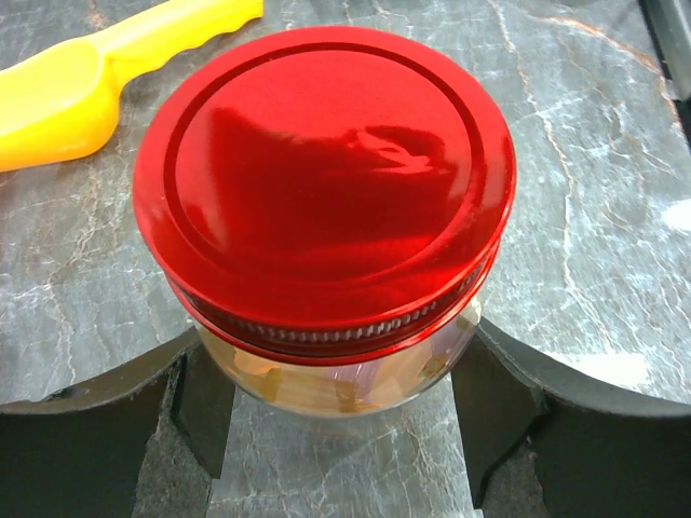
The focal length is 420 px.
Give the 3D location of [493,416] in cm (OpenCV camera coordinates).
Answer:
(3.5, 3.8, 10.3)

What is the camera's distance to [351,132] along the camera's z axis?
7.1 centimetres

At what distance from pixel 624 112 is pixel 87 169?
0.304 meters

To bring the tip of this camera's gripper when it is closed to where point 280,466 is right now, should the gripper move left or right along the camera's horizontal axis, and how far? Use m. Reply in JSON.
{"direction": "left", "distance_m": 0.027}

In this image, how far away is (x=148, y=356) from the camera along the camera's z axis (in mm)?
97

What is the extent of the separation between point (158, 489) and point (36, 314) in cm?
16.8

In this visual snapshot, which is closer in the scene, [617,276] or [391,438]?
[391,438]

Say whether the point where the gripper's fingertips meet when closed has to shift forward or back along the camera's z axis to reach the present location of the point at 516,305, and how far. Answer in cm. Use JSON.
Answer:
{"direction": "forward", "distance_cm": 4.2}

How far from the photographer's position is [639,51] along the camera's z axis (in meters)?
0.253

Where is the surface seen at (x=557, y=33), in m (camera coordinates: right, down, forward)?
(0.129, -0.142, 0.264)

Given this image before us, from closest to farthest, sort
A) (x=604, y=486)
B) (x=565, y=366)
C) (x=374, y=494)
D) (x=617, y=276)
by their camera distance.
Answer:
(x=604, y=486), (x=565, y=366), (x=374, y=494), (x=617, y=276)

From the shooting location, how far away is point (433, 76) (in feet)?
0.250

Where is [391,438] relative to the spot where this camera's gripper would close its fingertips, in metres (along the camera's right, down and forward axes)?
(0.018, 0.054, 0.021)

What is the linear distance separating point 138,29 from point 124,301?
0.150 m

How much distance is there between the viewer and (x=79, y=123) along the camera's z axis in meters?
0.211

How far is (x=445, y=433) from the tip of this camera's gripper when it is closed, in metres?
0.068

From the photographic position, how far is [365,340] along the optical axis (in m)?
0.063

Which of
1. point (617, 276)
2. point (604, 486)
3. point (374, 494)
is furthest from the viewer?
point (617, 276)

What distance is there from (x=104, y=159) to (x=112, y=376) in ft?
0.655

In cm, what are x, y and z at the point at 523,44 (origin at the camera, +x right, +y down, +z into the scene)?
(10.6, -13.4, 26.1)

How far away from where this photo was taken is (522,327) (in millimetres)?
187

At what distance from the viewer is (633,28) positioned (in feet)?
0.859

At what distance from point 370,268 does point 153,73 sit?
274 mm

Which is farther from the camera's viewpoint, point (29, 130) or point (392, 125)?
point (29, 130)

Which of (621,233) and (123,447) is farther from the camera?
(621,233)

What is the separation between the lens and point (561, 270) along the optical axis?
197 mm
